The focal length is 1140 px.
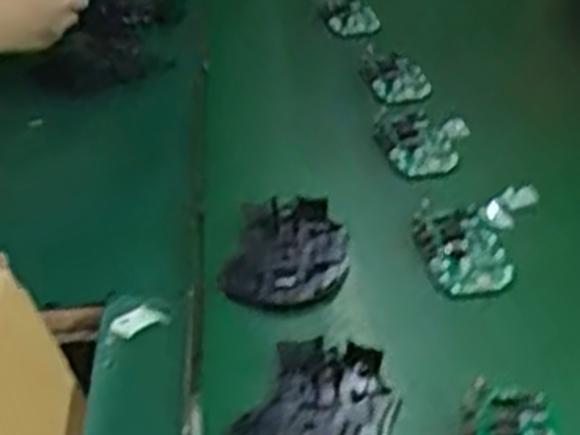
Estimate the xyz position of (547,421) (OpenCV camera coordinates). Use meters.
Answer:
(0.121, 0.096, 0.540)

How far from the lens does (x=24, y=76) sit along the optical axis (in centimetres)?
80.2

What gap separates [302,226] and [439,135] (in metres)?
0.147

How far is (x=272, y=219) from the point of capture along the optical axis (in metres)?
0.697

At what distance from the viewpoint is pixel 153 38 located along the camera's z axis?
877 mm

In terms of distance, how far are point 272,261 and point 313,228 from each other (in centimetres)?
3.6

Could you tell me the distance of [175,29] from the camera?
2.935ft

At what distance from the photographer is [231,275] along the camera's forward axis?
2.161 feet

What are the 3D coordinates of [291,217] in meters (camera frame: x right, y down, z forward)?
(0.001, 0.000, 0.695)

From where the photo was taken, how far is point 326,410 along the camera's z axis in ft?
1.825

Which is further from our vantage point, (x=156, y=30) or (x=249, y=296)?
(x=156, y=30)

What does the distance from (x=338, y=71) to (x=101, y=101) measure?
0.195 meters

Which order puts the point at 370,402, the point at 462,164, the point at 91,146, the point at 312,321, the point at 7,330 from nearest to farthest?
1. the point at 7,330
2. the point at 370,402
3. the point at 312,321
4. the point at 462,164
5. the point at 91,146

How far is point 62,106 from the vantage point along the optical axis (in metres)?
0.842

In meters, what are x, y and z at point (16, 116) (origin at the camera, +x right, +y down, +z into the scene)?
(-0.197, -0.073, 0.815)

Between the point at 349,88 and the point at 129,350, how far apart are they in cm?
37.0

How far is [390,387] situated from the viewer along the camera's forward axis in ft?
1.855

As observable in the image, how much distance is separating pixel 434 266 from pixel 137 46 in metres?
0.334

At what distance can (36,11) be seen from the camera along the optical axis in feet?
2.552

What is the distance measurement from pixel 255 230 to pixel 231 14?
0.333 meters

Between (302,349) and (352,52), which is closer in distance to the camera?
(302,349)

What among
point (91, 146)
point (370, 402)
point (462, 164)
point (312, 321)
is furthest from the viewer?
point (91, 146)

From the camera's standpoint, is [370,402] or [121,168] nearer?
[370,402]
